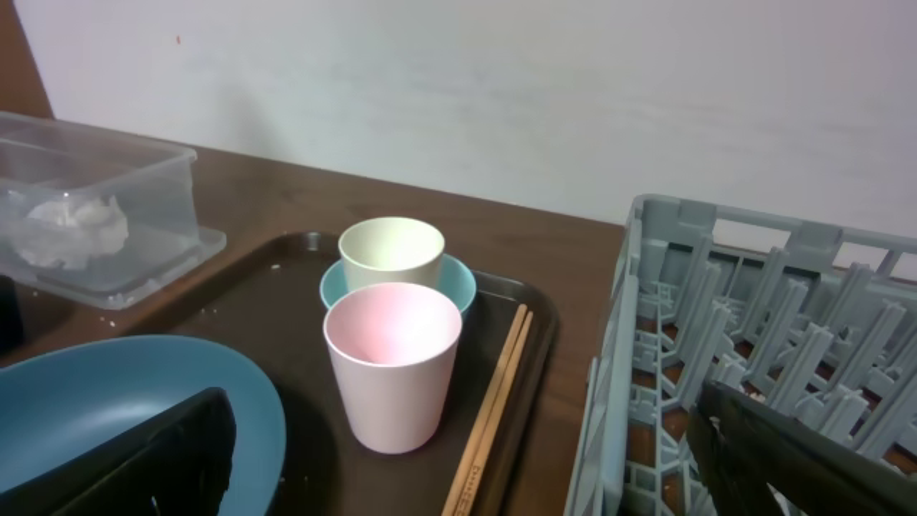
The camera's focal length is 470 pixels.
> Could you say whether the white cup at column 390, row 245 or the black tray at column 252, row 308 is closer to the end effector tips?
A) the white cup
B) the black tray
A
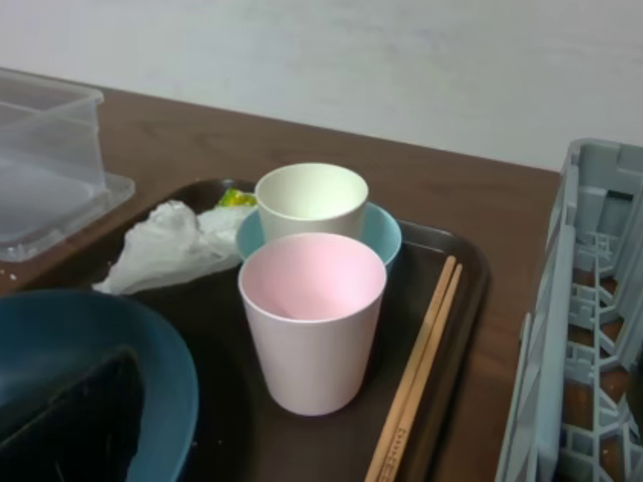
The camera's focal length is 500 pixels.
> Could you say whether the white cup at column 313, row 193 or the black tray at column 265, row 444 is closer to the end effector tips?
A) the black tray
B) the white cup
A
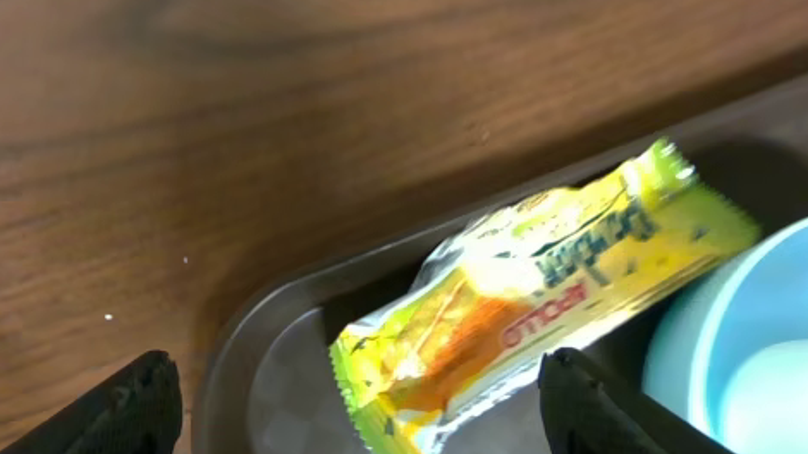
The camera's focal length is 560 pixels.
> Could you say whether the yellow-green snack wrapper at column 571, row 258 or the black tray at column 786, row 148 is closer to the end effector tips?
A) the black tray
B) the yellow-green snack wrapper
B
